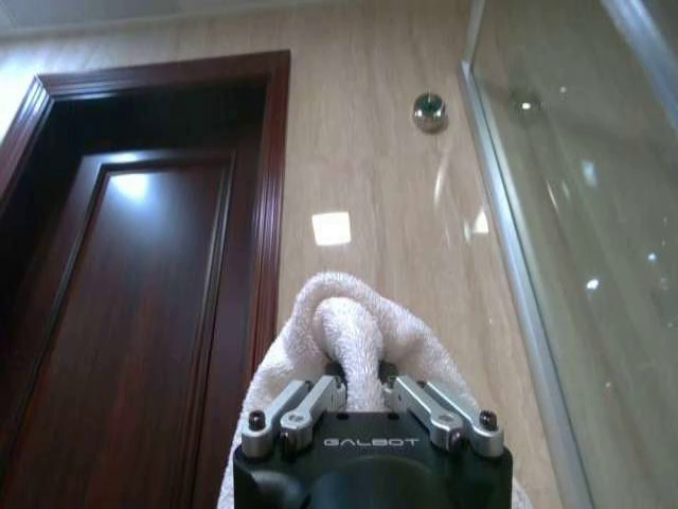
1. From this vantage point, how far off is the towel at (344,323), in centimeters? If something is missing from the image, reply "missing".
18.2
